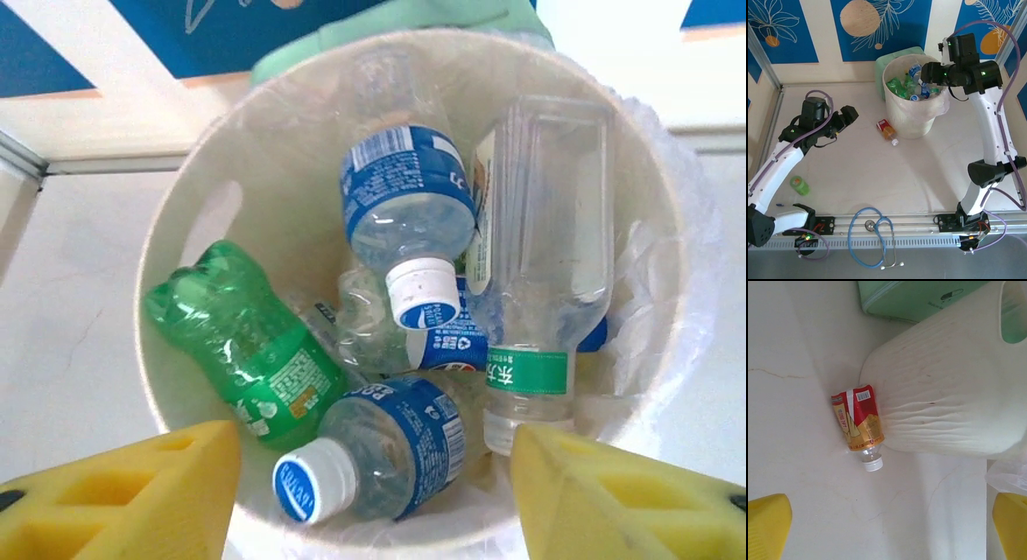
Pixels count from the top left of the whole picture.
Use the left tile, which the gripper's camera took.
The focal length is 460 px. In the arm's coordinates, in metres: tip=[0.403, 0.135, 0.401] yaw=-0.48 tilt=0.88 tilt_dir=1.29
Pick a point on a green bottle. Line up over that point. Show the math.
Green bottle: at (239, 338)
Spot straight below the gripper: (440, 456)
Offset right in the image ≈ -0.098 m
Offset up in the image ≈ 0.056 m
Image right, in the arm's axes = (cos(yaw), sin(yaw)) = (cos(-0.48), sin(-0.48)) = (0.887, -0.462)
Image up, in the arm's axes = (-sin(yaw), cos(yaw)) = (0.462, 0.887)
Move = offset right · image right + offset up · image up = -0.098 · (0.887, -0.462) + 0.056 · (0.462, 0.887) = (-0.061, 0.095) m
New position = tip + move = (0.403, 0.135) + (-0.061, 0.095) = (0.342, 0.230) m
Distance to move = √((-0.061)² + 0.095²) = 0.113 m
Lined up already (within 0.02 m)? 0.113 ≥ 0.02, so no
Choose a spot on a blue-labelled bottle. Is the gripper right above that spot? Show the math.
Blue-labelled bottle: at (402, 204)
Spot straight below the gripper: (440, 456)
Offset right in the image ≈ -0.007 m
Offset up in the image ≈ 0.101 m
Image right, in the arm's axes = (cos(yaw), sin(yaw)) = (cos(-0.48), sin(-0.48)) = (0.887, -0.462)
Image up, in the arm's axes = (-sin(yaw), cos(yaw)) = (0.462, 0.887)
Move = offset right · image right + offset up · image up = -0.007 · (0.887, -0.462) + 0.101 · (0.462, 0.887) = (0.040, 0.093) m
New position = tip + move = (0.403, 0.135) + (0.040, 0.093) = (0.443, 0.228) m
Distance to move = √(0.040² + 0.093²) = 0.101 m
Lined up (within 0.02 m)? 0.101 ≥ 0.02, so no
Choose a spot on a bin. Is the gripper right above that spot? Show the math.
Bin: at (273, 142)
Spot straight below the gripper: (440, 456)
Offset right in the image ≈ -0.096 m
Offset up in the image ≈ 0.187 m
Image right, in the arm's axes = (cos(yaw), sin(yaw)) = (cos(-0.48), sin(-0.48)) = (0.887, -0.462)
Image up, in the arm's axes = (-sin(yaw), cos(yaw)) = (0.462, 0.887)
Move = offset right · image right + offset up · image up = -0.096 · (0.887, -0.462) + 0.187 · (0.462, 0.887) = (0.001, 0.210) m
New position = tip + move = (0.403, 0.135) + (0.001, 0.210) = (0.404, 0.345) m
Distance to move = √(0.001² + 0.210²) = 0.210 m
Lined up (within 0.02 m)? 0.210 ≥ 0.02, so no
